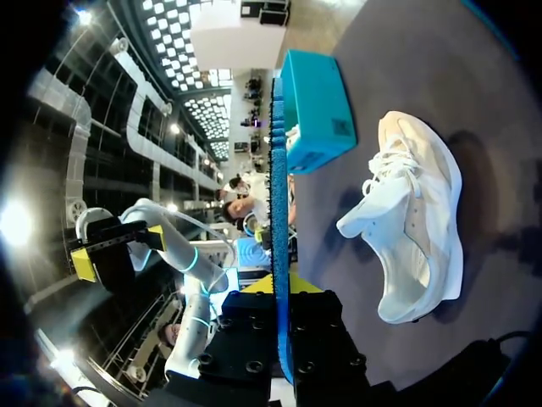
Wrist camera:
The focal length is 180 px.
Range to the point at x=348, y=178? 0.430 meters
When you look at this picture and think about how far things are from the camera, which would you say is nearer, the point at x=332, y=228 or the point at x=357, y=153? the point at x=357, y=153
what depth is the point at x=405, y=119 at 0.176 meters
What's the distance between the point at x=332, y=228 and the point at x=405, y=119? 0.405 meters
Estimate the distance between the camera and the point at x=347, y=160. 0.424 meters
